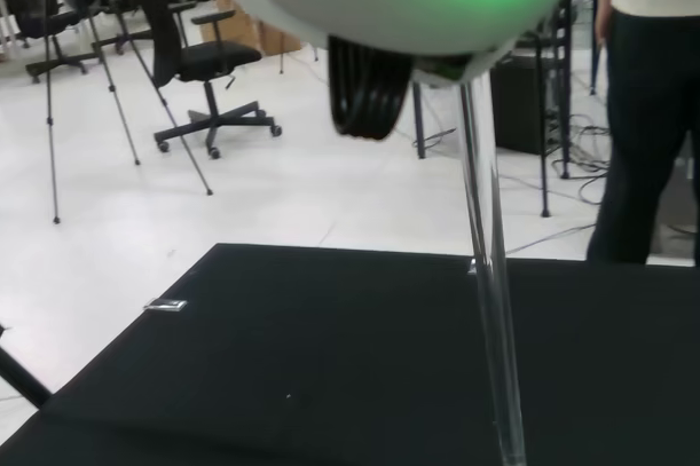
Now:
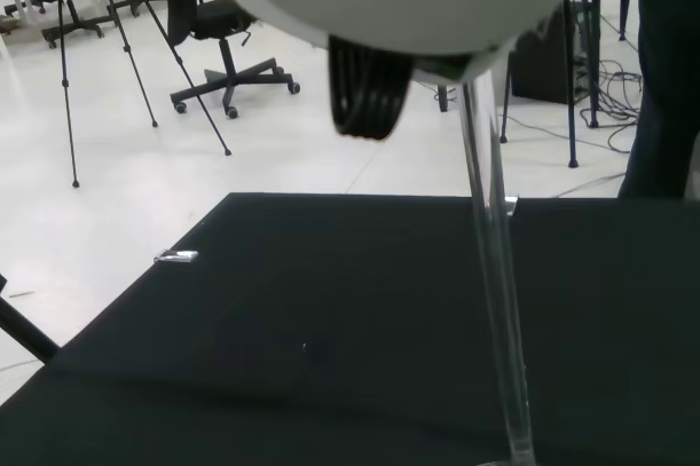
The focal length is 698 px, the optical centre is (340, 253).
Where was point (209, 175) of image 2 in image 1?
[190, 215]
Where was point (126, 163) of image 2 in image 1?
[108, 200]
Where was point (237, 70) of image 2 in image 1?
[221, 112]
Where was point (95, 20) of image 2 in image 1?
[79, 56]
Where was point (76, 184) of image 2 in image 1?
[57, 221]
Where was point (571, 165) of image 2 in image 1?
[543, 214]
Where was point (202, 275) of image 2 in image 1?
[189, 324]
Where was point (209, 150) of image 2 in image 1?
[191, 190]
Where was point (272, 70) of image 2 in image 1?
[254, 113]
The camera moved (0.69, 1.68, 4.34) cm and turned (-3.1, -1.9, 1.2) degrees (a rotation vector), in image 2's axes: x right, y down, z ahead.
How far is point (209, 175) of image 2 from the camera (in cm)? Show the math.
Match in image 1: (190, 215)
Lens distortion: small
Corrected for the turn = (190, 215) rotated by (3.1, 1.9, -1.2) degrees = (212, 180)
Disparity in y = 180 - 175 = 5 px, too small to triangulate
Depth by eye ≈ 279.1 cm
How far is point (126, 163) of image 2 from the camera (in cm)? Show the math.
Match in image 1: (108, 200)
Lens distortion: small
Corrected for the turn = (108, 200) rotated by (3.1, 1.9, -1.2) degrees = (131, 167)
Disparity in x = 131 - 126 = 5 px, too small to triangulate
Depth by eye ≈ 304.7 cm
